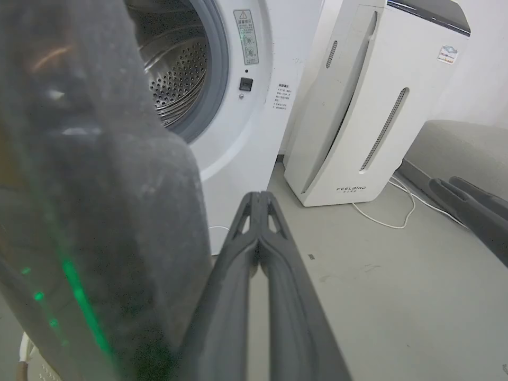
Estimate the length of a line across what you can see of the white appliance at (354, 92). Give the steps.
Actual span ≈ 39.0 cm
Edges: (316, 76), (423, 123)
Span in the image = √((423 - 316)² + (123 - 76)²) = 117 px
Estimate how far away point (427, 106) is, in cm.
81.4
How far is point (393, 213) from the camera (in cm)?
110.1
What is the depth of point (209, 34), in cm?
38.9
